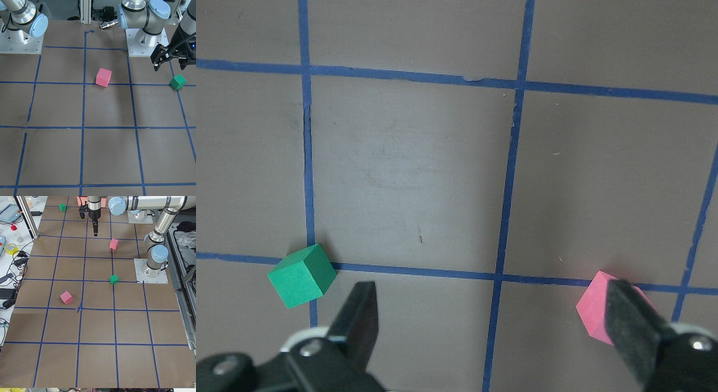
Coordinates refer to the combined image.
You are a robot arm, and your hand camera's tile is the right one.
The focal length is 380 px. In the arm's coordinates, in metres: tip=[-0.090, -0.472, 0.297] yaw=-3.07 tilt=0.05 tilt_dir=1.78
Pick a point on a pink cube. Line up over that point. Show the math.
Pink cube: pixel (595, 303)
Going straight down, the gripper lands at: (477, 163)
Gap right in the image ≈ 0.137 m
Gap up in the image ≈ -0.167 m
Image right, in the arm's axes = (cos(yaw), sin(yaw)) = (cos(-3.07), sin(-3.07)) = (-0.997, -0.072)
Image up, in the arm's axes = (-sin(yaw), cos(yaw)) = (0.072, -0.997)
Move = gap right × image right + gap up × image up = 0.137 × (-0.997, -0.072) + (-0.167) × (0.072, -0.997) = (-0.149, 0.157) m
Target = tip + move = (-0.090, -0.472) + (-0.149, 0.157) = (-0.239, -0.315) m
Distance to move = √((-0.149)² + 0.157²) = 0.216 m
Lined up already (within 0.02 m)? 0.216 ≥ 0.02, so no
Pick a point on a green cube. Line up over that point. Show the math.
Green cube: pixel (301, 275)
Going straight down, the gripper lands at: (477, 163)
Gap right in the image ≈ -0.203 m
Gap up in the image ≈ -0.118 m
Image right, in the arm's axes = (cos(yaw), sin(yaw)) = (cos(-3.07), sin(-3.07)) = (-0.997, -0.072)
Image up, in the arm's axes = (-sin(yaw), cos(yaw)) = (0.072, -0.997)
Move = gap right × image right + gap up × image up = -0.203 × (-0.997, -0.072) + (-0.118) × (0.072, -0.997) = (0.194, 0.132) m
Target = tip + move = (-0.090, -0.472) + (0.194, 0.132) = (0.104, -0.340) m
Distance to move = √(0.194² + 0.132²) = 0.235 m
Lined up already (within 0.02 m)? 0.235 ≥ 0.02, so no
